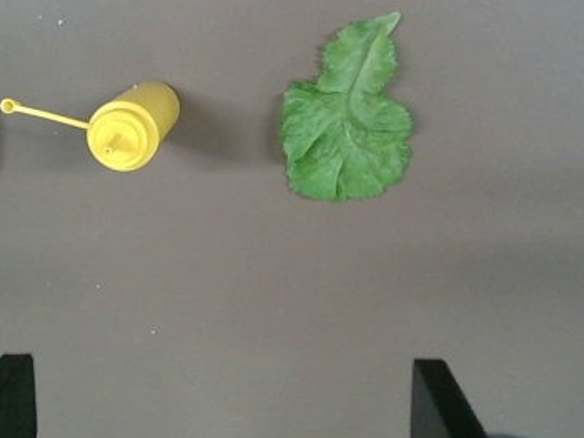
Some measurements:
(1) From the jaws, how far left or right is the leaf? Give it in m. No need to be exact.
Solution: Right by 0.08 metres.
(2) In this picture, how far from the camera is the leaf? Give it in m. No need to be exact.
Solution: 0.55 metres.
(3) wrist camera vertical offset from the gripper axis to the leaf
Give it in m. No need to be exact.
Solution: Up by 0.02 metres.
